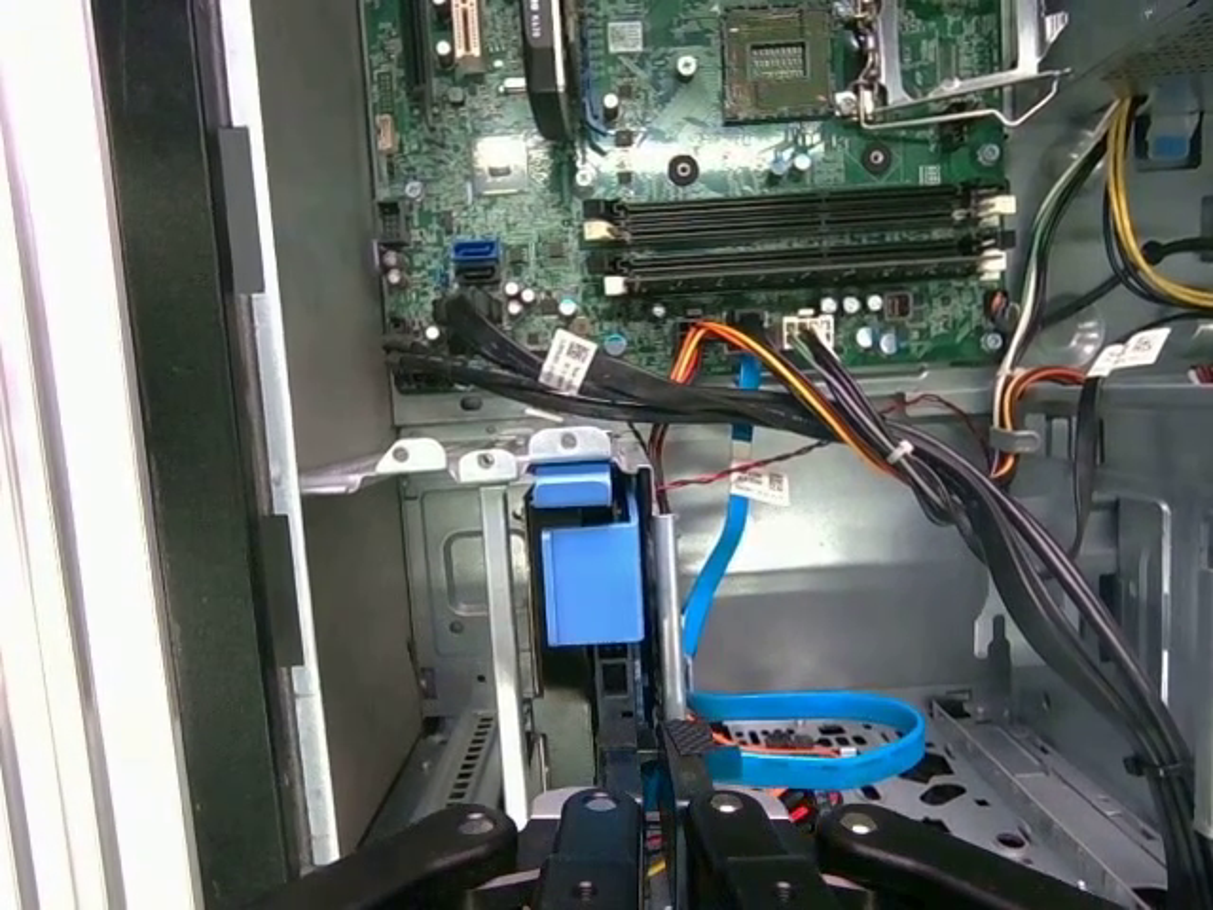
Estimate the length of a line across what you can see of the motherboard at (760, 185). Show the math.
True size ≈ 24.1 cm
Edges: (374, 185), (1005, 185)
Size in the image = 1005 − 374 = 631 px
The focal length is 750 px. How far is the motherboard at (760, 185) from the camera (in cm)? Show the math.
Distance = focal length × true size / size in the image = 750 × 24.1 / 631 = 28.6 cm
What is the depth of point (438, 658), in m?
0.323
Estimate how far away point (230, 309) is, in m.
0.146
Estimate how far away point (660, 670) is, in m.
0.178
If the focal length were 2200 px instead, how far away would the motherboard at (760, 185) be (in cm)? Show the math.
Distance = focal length × true size / size in the image = 2200 × 24.1 / 631 = 84.0 cm
